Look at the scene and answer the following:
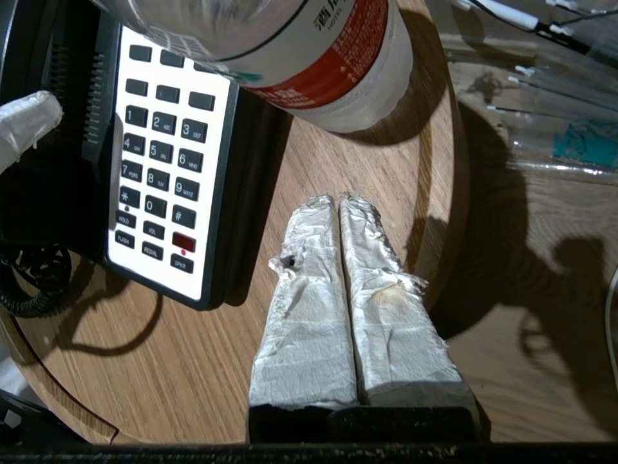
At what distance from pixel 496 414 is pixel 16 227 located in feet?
2.693

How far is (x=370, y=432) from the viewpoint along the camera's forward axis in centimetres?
6.2

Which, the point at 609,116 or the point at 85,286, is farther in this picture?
the point at 609,116

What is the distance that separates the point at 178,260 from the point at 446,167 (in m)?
0.149

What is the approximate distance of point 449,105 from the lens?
0.196 m

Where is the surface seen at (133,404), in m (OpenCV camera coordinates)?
(-0.128, 0.126, 0.297)

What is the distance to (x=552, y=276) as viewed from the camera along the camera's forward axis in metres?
0.708

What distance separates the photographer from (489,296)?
0.753 m

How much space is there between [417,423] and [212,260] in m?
0.170

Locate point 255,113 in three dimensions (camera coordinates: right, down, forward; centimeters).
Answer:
(-2.7, -6.0, 20.9)

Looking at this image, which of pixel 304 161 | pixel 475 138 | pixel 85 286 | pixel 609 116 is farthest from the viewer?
pixel 475 138

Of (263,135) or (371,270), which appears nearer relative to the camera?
(371,270)

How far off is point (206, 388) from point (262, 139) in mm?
165

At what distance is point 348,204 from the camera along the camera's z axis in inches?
4.52

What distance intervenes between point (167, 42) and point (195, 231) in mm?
124

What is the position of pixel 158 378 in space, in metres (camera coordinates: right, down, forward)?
(-0.106, 0.103, 0.287)

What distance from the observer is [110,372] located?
1.001 ft

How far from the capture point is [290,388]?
0.070 meters

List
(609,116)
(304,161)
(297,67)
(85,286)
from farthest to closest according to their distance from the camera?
(609,116) > (85,286) > (304,161) > (297,67)

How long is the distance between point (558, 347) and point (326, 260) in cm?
77.5

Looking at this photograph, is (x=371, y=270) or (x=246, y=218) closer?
(x=371, y=270)

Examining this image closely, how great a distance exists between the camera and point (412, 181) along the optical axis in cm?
21.2

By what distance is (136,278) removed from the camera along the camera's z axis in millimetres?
249
